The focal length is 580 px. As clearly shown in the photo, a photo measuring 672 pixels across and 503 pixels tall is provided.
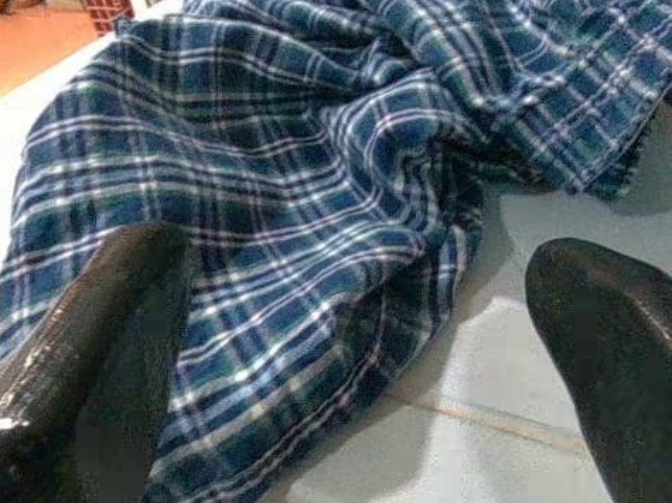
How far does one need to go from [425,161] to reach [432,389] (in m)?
0.074

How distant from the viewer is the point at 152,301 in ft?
0.260

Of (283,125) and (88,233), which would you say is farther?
(283,125)

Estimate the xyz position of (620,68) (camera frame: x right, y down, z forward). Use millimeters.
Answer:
(91, -58, 181)

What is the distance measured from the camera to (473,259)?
18.7 cm

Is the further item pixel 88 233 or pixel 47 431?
pixel 88 233

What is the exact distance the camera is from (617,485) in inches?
3.14

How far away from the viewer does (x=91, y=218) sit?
0.167 meters

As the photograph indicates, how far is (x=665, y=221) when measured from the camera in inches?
7.61

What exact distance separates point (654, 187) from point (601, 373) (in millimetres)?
150

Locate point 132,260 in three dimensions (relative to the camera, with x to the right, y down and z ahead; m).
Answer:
(-0.029, 0.001, 0.081)

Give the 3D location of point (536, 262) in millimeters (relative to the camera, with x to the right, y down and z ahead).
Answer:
(36, 2, 103)

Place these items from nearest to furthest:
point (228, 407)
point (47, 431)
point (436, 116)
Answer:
point (47, 431) < point (228, 407) < point (436, 116)

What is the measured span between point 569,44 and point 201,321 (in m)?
0.148

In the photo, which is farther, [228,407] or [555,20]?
[555,20]

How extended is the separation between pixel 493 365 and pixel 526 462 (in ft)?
0.092

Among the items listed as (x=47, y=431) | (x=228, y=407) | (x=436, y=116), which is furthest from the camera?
(x=436, y=116)

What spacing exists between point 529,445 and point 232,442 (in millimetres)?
73

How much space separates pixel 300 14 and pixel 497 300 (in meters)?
0.130

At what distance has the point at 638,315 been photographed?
0.238 feet

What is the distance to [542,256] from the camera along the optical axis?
10.0cm

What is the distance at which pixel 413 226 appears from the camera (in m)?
0.186

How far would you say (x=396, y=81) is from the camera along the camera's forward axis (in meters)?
0.197
